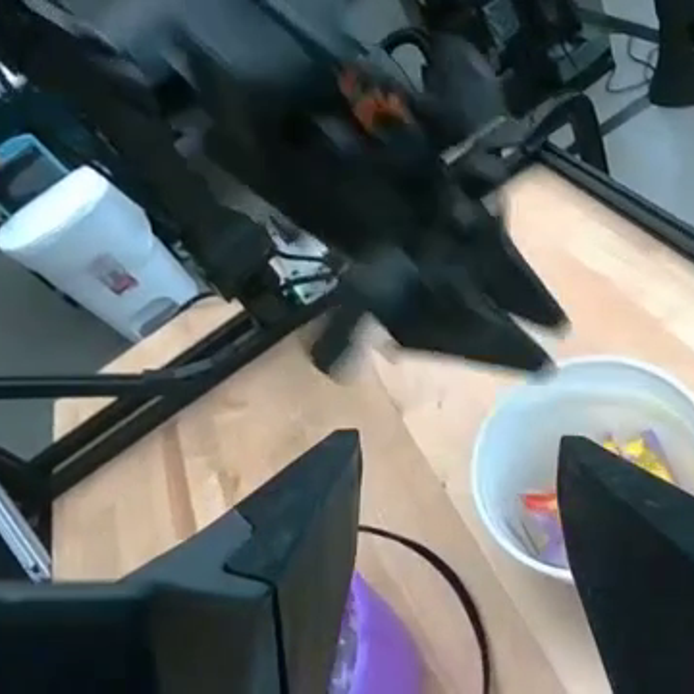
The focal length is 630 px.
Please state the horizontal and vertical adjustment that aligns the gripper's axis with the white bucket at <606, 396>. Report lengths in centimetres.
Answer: It's 12.5 cm to the right and 12.4 cm down.
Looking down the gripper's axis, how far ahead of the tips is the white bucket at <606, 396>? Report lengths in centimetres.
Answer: Roughly 29.4 cm ahead of the tips.
